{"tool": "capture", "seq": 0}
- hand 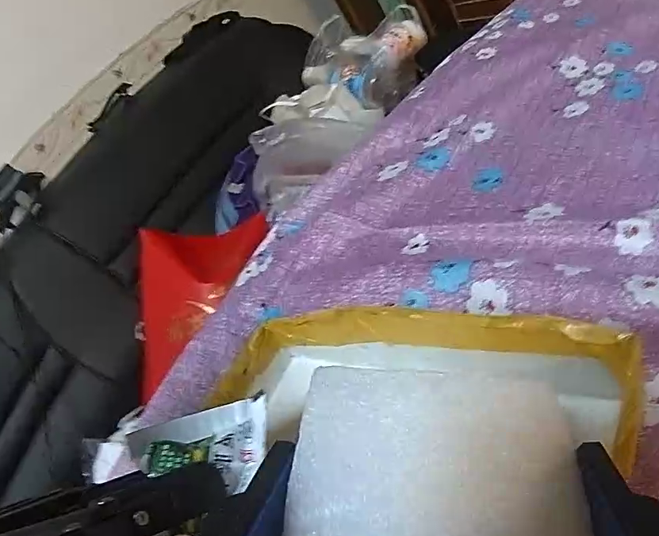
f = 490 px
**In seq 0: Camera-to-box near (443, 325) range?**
Approx. 17 cm.

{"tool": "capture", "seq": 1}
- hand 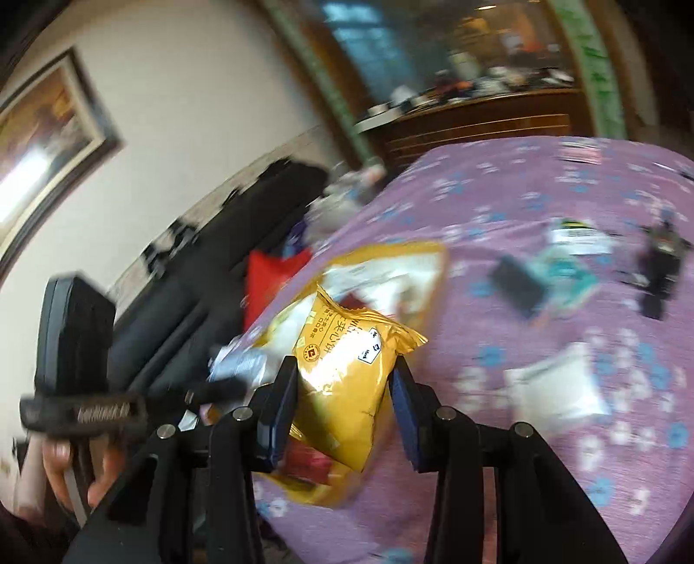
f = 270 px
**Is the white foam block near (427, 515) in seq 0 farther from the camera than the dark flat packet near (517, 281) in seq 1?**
No.

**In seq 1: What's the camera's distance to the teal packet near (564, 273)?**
Approx. 18 cm.

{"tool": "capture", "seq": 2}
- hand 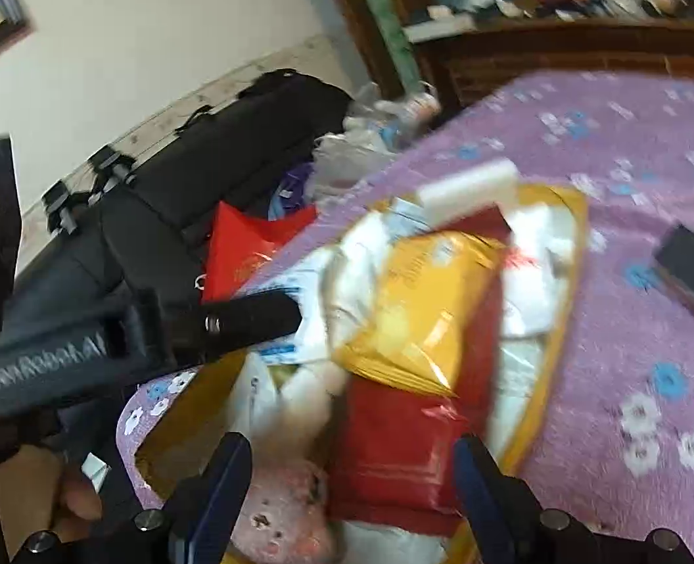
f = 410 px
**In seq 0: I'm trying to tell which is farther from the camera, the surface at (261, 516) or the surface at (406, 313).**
The surface at (406, 313).

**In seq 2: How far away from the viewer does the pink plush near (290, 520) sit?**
Approx. 14 cm.

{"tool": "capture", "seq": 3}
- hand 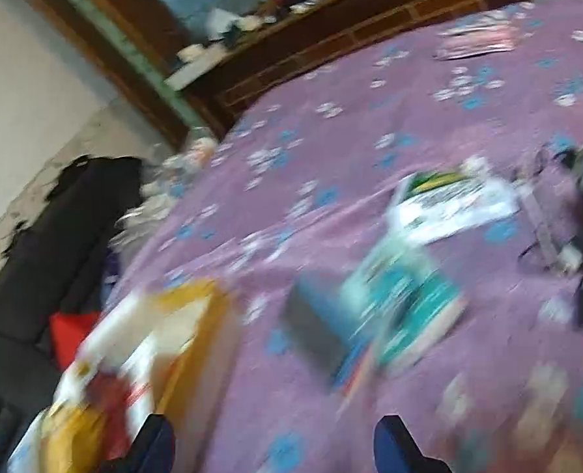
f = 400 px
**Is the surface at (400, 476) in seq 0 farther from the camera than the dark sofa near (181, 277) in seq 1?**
No.

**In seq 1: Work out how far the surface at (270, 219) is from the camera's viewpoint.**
Approx. 124 cm.

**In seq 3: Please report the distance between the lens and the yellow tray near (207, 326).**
Approx. 27 cm.

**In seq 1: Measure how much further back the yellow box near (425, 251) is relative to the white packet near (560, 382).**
Approx. 16 cm.

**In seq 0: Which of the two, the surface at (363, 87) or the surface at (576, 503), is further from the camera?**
The surface at (363, 87).

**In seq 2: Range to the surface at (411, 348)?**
Approx. 15 cm.

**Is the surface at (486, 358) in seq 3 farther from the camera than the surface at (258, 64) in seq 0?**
No.

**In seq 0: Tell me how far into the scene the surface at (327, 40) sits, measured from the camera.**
Approx. 113 cm.

